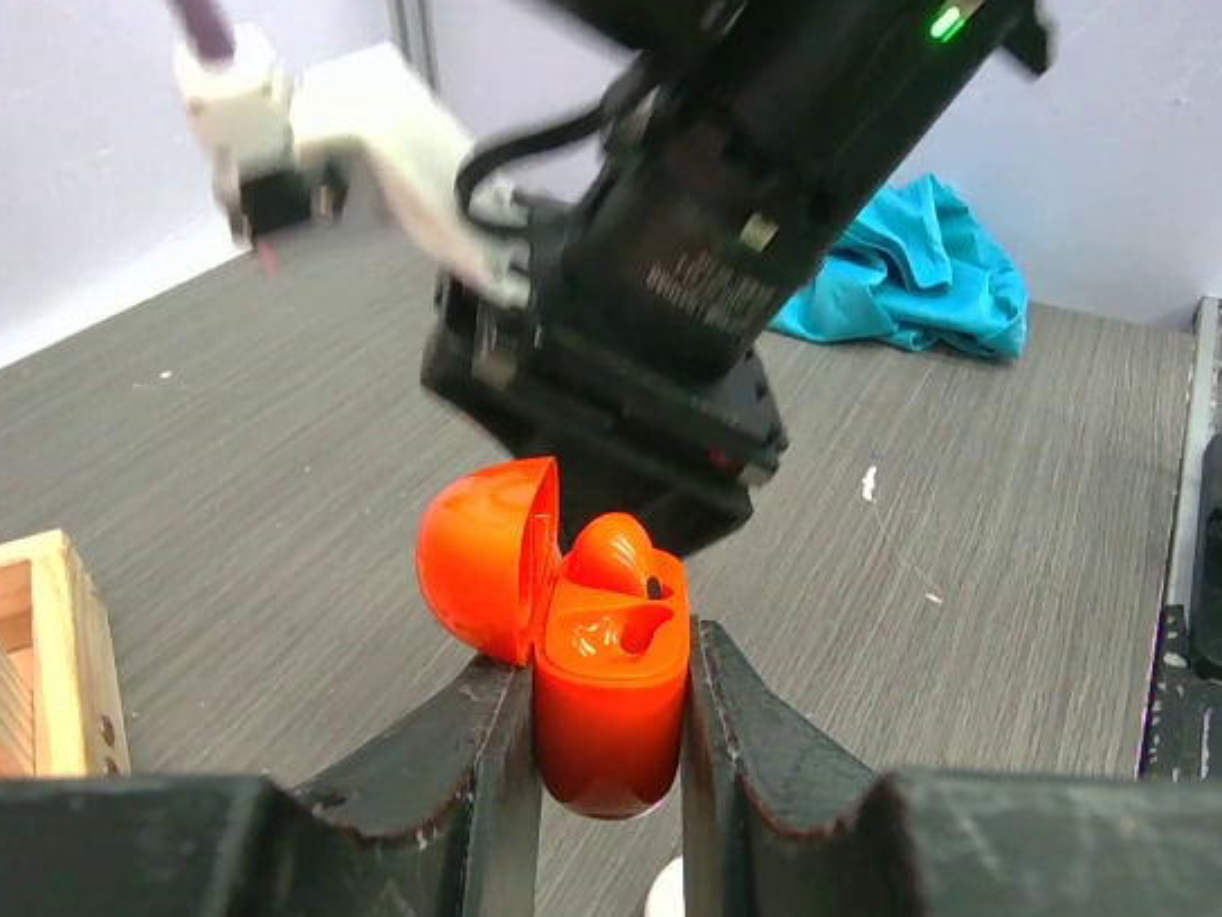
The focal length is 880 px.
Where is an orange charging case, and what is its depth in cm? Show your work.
Position in the image: (596, 614)
Opposite edges: (481, 471), (675, 770)
Size in the image = sqrt((675 - 481)^2 + (770 - 471)^2) = 356 px
Physical size: about 4.8 cm
Distance = focal length * physical size / size in the image = 880 * 4.8 / 356 = 11.9 cm
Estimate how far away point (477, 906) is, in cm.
7.4
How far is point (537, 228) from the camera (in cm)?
23.1
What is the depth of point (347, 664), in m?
0.39
